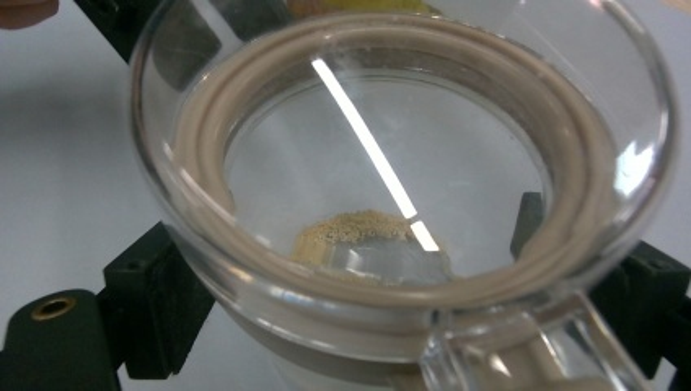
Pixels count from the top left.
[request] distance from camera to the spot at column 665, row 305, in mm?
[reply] 68 millimeters
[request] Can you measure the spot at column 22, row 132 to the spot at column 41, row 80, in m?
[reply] 0.050 meters
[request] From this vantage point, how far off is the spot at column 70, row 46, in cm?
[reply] 25.1 centimeters
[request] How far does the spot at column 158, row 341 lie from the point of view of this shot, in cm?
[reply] 6.9 centimeters
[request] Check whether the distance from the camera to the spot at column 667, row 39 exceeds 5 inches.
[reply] yes
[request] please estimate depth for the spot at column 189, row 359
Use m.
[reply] 0.128 meters
